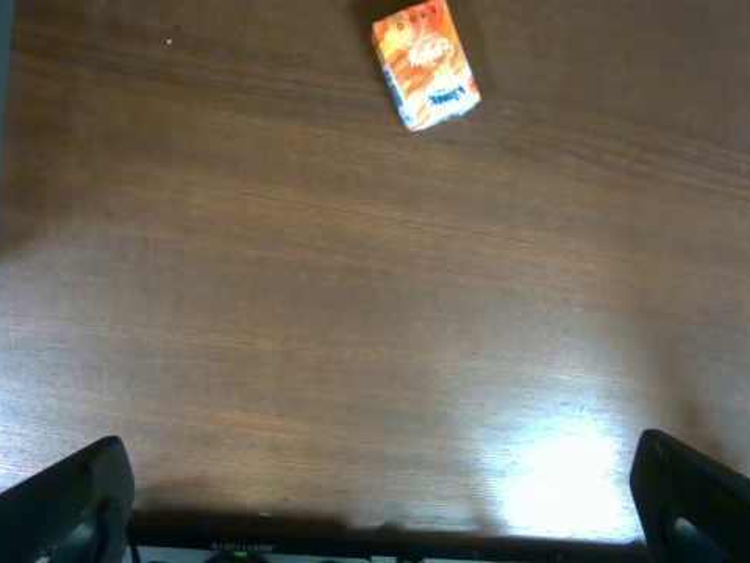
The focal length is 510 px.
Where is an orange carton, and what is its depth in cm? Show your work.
Location: (417, 44)
Opposite edges: (386, 79), (462, 51)
Apparent size = √((462 − 386)² + (79 − 51)²) = 81 px
Physical size ≈ 5.5 cm
Depth = focal length × physical size ÷ apparent size = 510 × 5.5 ÷ 81 = 34.6 cm
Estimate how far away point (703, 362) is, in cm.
43.9
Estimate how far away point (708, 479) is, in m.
0.075
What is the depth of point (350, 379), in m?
0.392
